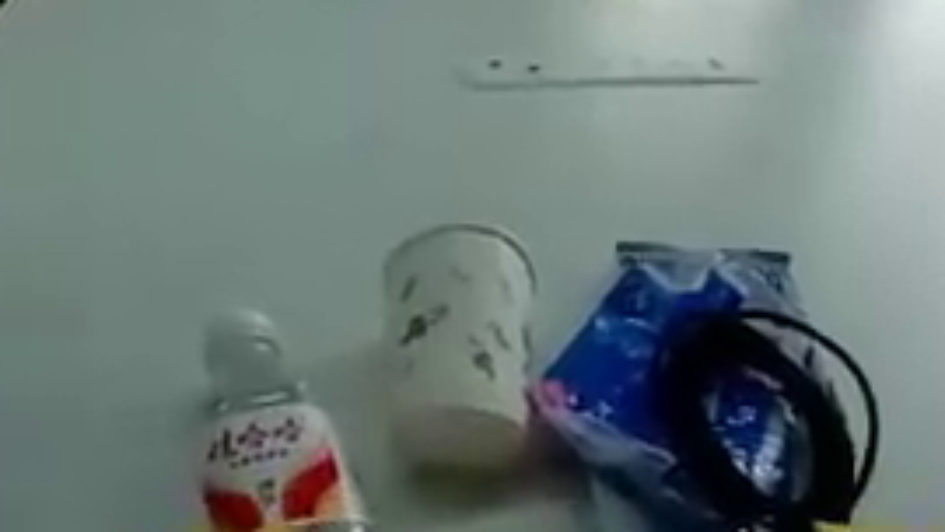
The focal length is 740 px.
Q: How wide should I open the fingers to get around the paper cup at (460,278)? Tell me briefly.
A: About 5.1 centimeters, judging by the image.
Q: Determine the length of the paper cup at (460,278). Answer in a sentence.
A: That's around 9.4 centimeters.
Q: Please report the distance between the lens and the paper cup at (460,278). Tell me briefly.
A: About 27.8 centimeters from the camera.
